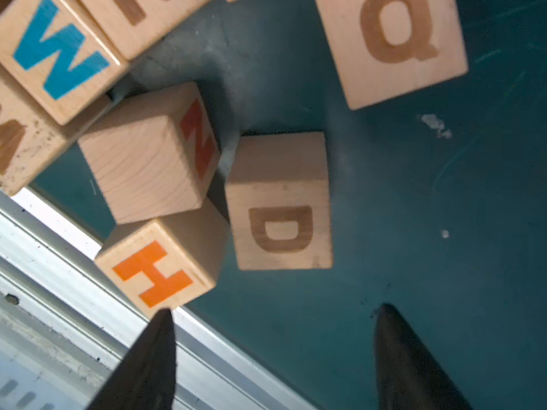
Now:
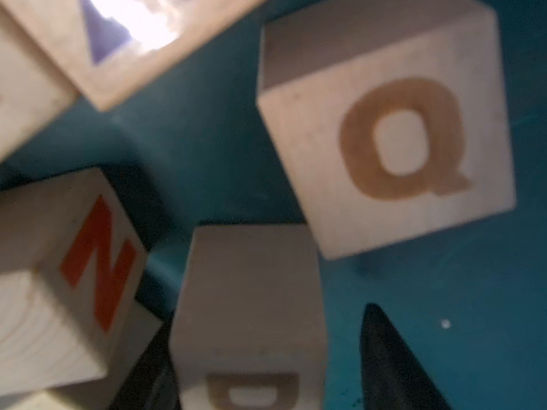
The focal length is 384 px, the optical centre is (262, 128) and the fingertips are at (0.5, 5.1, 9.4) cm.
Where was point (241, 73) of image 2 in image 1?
[296, 9]
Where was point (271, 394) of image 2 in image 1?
[294, 229]
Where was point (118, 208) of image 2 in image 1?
[205, 113]
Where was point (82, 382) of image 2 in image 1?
[184, 212]
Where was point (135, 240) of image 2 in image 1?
[214, 140]
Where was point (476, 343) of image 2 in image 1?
[470, 251]
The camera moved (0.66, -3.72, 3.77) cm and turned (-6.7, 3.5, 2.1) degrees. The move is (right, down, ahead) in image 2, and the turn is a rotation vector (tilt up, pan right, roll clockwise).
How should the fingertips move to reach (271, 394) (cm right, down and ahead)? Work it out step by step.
Match in image 1: (294, 229)
Lens distortion: small
Corrected for the turn = (294, 229) rotated by (6.7, -3.5, -2.1) degrees = (273, 181)
Disparity in y = 181 - 394 = -213 px
Pixels from centre = 181 - 128 = 53 px
Depth = (focal length · move down - pixels from centre · move ahead) / disparity = (384 · (-3.72) - 53 · 3.77) / (-213) = (-1428.48 - 199.81) / (-213) = -1628.29 / (-213) = 7.6 cm
Right of the camera ≈ 0.2 cm
Down from the camera ≈ 5.0 cm
From the fingertips = (right, down, depth) - fingertips = (0.2, 5.0, 7.6) - (0.5, 5.1, 9.4) = (-0.3, -0.1, -1.8) cm
Between the fingers? yes
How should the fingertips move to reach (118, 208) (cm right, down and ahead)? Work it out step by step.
Match in image 1: (205, 113)
Lens distortion: small
Corrected for the turn = (205, 113) rotated by (6.7, -3.5, -2.1) degrees = (179, 70)
Disparity in y = 70 - 208 = -138 px
Pixels from centre = 70 - 128 = -58 px
Depth = (focal length · move down - pixels from centre · move ahead) / disparity = (384 · (-3.72) - (-58) · 3.77) / (-138) = (-1428.48 - (-218.66)) / (-138) = -1209.82 / (-138) = 8.8 cm
Right of the camera = (x - centre x) · depth / focal length = (118 - 262) · 8.8 / 384 = -3.3 cm
Down from the camera = (y - centre y) · depth / focal length = (208 - 128) · 8.8 / 384 = 1.8 cm
From the fingertips = (right, down, depth) - fingertips = (-3.3, 1.8, 8.8) - (0.5, 5.1, 9.4) = (-3.8, -3.3, -0.6) cm
Between the fingers? no
